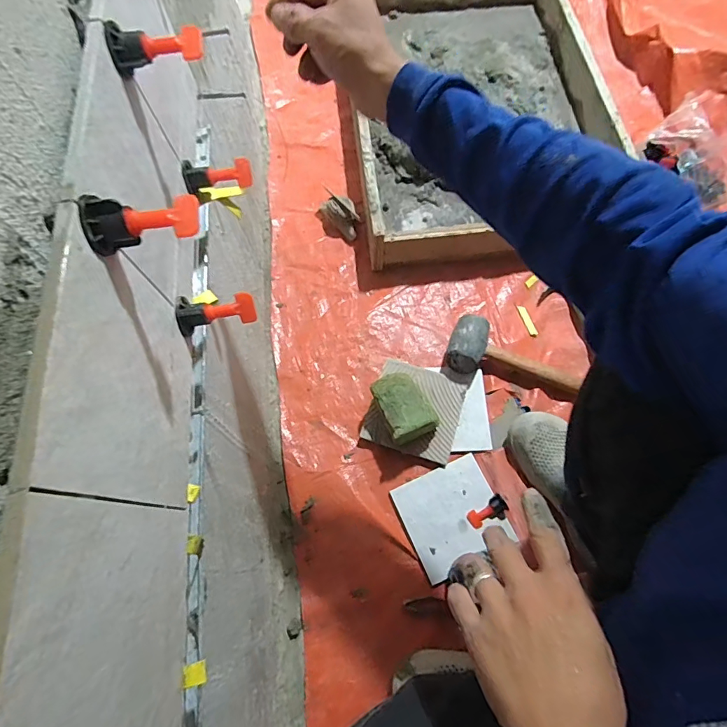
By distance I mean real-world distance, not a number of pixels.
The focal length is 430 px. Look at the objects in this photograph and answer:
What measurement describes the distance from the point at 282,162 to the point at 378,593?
33.98 inches

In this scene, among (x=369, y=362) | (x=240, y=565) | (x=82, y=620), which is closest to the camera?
(x=82, y=620)

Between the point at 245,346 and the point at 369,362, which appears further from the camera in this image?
the point at 369,362

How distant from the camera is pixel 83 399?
0.215m

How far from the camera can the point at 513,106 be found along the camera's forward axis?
3.186 ft

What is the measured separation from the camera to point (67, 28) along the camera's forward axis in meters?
0.289

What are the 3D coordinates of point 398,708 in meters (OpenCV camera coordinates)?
(0.026, 0.247, 0.298)

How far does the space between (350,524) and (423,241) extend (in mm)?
503

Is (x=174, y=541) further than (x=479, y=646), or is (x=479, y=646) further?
(x=174, y=541)

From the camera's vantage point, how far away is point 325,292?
0.823 metres

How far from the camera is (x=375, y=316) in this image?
80.0 cm

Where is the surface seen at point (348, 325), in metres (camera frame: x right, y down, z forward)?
(-0.027, -0.069, 0.796)

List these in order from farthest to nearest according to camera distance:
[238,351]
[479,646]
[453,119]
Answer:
[238,351] → [453,119] → [479,646]

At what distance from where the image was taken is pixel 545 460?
2.099ft

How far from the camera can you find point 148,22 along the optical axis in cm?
36.4

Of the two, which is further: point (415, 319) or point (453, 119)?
point (415, 319)

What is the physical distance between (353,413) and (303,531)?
8.04 inches

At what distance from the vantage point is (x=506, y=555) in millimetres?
289

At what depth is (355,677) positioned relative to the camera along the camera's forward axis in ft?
1.969

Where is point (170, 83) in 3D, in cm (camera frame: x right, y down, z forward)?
(-17.2, -25.1, 39.3)

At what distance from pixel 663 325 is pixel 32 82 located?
15.18 inches

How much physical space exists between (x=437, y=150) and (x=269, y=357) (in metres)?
0.499

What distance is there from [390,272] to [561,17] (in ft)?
2.392
